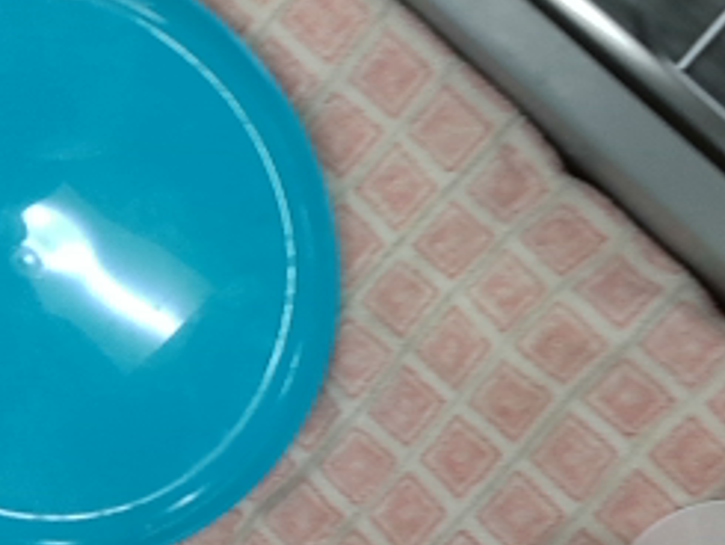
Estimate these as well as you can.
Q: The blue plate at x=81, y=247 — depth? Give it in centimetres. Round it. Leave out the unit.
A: 26
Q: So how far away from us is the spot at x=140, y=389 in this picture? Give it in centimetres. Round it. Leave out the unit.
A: 26
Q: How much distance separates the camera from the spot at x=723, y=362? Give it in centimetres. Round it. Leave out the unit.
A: 23
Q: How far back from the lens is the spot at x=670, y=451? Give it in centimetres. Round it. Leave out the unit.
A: 24
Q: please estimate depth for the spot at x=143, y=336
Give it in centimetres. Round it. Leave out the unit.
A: 26
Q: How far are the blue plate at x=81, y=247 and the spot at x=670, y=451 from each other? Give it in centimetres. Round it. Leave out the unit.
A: 17
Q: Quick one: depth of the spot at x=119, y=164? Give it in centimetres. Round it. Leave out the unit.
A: 25
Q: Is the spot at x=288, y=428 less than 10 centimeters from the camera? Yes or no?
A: No
